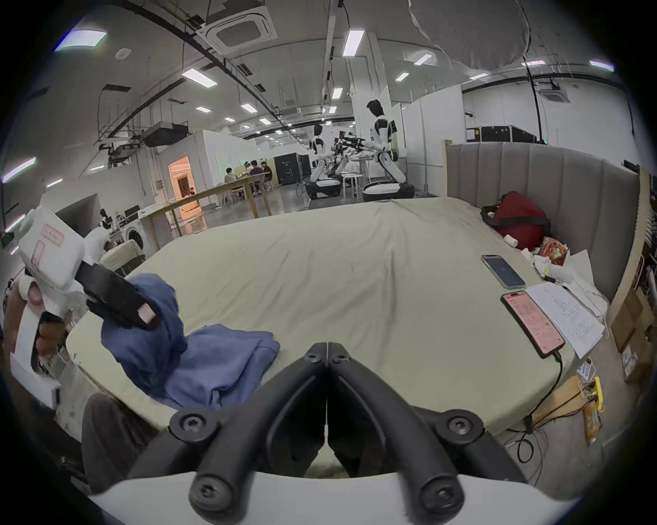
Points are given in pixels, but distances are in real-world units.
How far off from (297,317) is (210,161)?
763.8cm

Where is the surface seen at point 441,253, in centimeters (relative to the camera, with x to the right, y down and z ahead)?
(30.6, -2.5, 47.1)

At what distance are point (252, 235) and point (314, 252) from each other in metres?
0.425

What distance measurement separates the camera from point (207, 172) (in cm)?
558.0

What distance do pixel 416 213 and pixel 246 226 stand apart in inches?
35.13

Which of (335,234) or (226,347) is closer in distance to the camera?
(226,347)

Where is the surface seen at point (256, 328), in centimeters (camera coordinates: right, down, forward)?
(-13.3, 12.1, 32.8)

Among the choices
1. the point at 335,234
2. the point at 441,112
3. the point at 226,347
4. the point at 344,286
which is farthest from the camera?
the point at 441,112

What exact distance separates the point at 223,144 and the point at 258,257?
27.475 feet

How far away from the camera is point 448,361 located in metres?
0.216

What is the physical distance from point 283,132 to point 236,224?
7.525 m

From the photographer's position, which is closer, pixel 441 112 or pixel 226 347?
pixel 226 347

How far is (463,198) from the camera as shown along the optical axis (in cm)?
86.4

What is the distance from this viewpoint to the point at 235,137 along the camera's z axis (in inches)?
248.95

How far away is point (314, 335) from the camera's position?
30.2cm

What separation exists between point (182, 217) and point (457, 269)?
8.103m

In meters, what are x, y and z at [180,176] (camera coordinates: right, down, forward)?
(-5.910, -3.419, 5.763)

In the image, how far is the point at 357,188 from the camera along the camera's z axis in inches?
134.56

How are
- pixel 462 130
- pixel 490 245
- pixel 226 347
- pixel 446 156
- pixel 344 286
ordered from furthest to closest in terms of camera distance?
pixel 462 130 → pixel 446 156 → pixel 490 245 → pixel 344 286 → pixel 226 347

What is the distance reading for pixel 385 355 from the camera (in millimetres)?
250

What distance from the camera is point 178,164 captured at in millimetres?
5423

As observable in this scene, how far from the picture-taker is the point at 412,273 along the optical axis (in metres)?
0.416

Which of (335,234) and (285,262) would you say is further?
(335,234)
